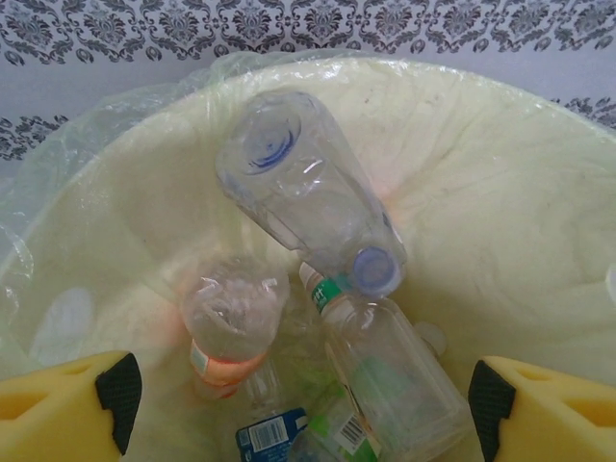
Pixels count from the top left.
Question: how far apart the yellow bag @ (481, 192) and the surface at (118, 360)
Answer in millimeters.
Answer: about 190 millimeters

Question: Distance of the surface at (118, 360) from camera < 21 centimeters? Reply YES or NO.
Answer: YES

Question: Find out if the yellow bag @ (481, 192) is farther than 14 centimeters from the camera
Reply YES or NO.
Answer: YES

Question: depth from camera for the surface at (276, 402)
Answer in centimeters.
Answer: about 32.2 centimeters

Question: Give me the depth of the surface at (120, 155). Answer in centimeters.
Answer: about 14.3 centimeters

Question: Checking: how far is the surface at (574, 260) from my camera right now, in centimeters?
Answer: about 18.2 centimeters

